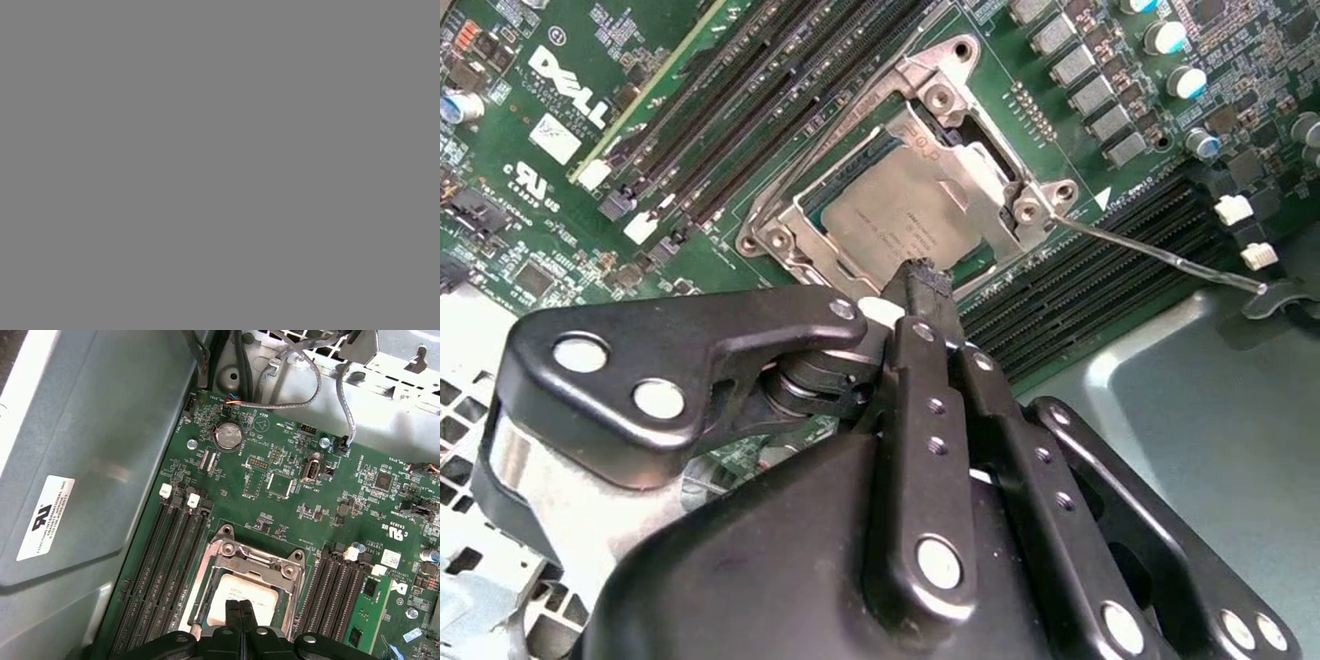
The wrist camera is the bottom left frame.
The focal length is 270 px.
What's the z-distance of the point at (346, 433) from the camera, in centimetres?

22.3cm.

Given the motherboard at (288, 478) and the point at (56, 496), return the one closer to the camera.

The point at (56, 496).

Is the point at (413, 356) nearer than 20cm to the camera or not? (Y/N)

Y.

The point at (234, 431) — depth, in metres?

0.201m.

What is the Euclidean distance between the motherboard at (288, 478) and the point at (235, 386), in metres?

0.089m.

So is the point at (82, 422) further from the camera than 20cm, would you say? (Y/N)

N.

